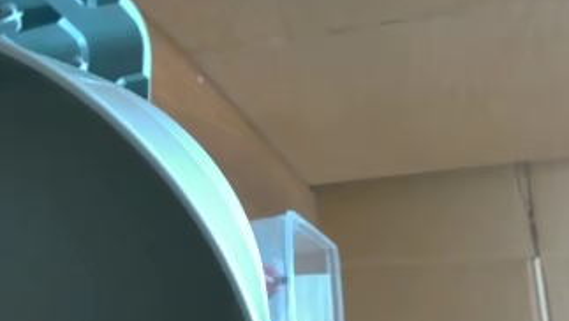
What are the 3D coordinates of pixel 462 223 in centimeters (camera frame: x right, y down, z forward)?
(38.7, 13.6, 126.1)

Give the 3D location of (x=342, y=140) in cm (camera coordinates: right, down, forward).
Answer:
(10.1, -3.6, 101.5)

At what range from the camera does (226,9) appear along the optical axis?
1.976 ft

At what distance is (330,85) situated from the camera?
2.609ft

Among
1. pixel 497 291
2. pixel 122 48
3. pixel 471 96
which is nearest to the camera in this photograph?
pixel 122 48

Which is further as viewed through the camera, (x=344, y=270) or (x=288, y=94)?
(x=344, y=270)

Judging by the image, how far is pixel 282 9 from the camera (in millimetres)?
606

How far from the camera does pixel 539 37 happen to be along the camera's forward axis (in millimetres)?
682

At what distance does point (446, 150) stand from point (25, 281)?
104.2 centimetres

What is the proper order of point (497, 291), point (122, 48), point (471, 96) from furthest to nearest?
point (497, 291) → point (471, 96) → point (122, 48)

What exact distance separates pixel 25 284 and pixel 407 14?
1.833 ft

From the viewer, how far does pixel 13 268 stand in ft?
0.431

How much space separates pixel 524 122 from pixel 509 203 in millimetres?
330

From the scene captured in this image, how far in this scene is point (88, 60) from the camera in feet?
1.212

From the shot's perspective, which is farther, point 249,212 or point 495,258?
point 495,258

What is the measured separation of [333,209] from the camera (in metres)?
1.345

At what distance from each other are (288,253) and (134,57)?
0.359 metres

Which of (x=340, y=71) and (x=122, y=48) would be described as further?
(x=340, y=71)

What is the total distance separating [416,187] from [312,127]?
44.8cm

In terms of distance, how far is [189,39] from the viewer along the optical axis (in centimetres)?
65.7

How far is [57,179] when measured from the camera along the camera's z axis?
12.3 centimetres

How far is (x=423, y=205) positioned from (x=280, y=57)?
701mm

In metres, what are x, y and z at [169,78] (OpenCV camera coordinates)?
(-0.128, -0.091, 0.635)
